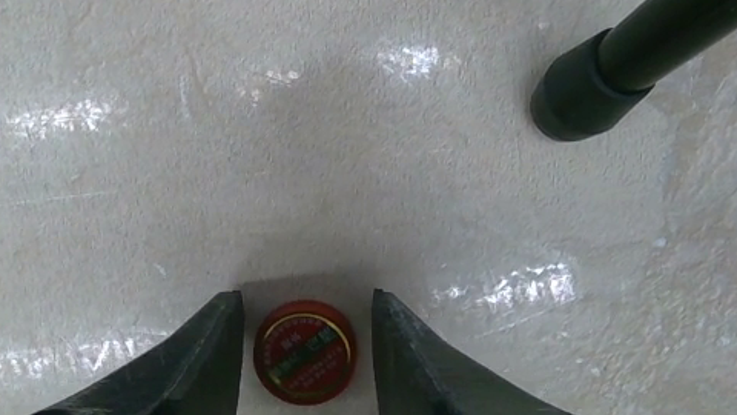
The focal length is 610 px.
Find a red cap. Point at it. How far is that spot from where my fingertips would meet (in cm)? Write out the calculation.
Where the fingertips would meet: pixel (306, 306), depth ≈ 14.9 cm
Red cap: pixel (304, 340), depth ≈ 14.7 cm
Forward = object depth − fingertip depth = 14.7 − 14.9 = -0.2 cm
Right of the fingertips ≈ 0.0 cm
Down from the fingertips ≈ 0.8 cm
Total distance = √(forward² + right² + down²) = √((-0.2)² + 0.0² + 0.8²) = 0.8 cm
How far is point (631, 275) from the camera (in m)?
0.150
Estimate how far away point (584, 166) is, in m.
0.145
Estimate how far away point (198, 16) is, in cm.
14.0
